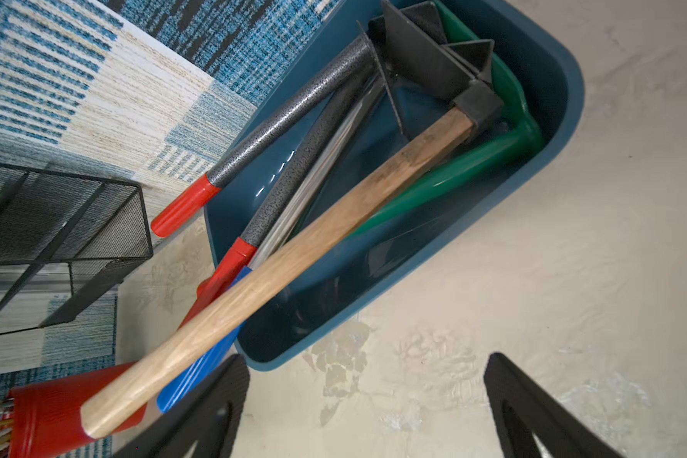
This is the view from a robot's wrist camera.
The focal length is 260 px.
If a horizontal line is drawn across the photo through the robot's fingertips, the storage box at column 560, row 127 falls above it.
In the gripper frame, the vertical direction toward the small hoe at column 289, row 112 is up.
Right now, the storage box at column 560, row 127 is 16 cm from the gripper tips.
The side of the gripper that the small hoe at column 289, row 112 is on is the left.
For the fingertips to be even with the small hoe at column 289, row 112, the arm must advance 23 cm.
